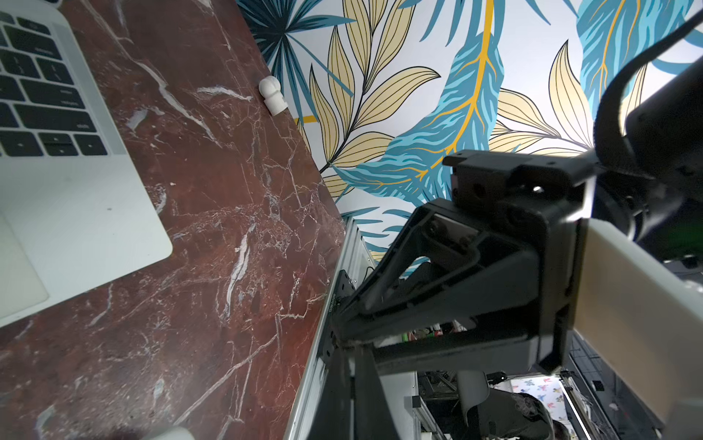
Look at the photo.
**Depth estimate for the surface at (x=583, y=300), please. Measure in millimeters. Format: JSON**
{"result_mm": 106}

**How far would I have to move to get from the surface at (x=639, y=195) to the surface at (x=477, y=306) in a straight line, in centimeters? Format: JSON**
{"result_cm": 10.9}

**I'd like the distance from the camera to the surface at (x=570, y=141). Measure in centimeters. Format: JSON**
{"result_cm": 57.2}

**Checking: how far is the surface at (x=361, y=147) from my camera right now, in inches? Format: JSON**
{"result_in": 25.8}

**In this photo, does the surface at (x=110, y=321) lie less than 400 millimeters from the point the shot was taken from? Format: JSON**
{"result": true}

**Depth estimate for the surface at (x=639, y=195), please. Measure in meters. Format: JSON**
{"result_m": 0.124}

